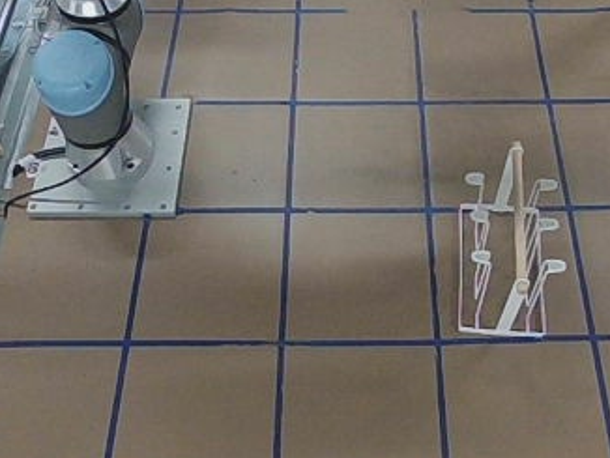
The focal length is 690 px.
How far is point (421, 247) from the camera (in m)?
1.143
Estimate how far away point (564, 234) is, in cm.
114.8
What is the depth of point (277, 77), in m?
1.328
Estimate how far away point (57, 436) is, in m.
0.993
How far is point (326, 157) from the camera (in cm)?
123.3
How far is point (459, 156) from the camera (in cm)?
123.2
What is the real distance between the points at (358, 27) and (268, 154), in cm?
35.8
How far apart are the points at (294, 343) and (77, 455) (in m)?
0.345
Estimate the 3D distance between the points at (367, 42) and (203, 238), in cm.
53.2
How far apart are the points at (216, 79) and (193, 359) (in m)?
0.565
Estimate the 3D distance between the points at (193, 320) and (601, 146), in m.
0.771
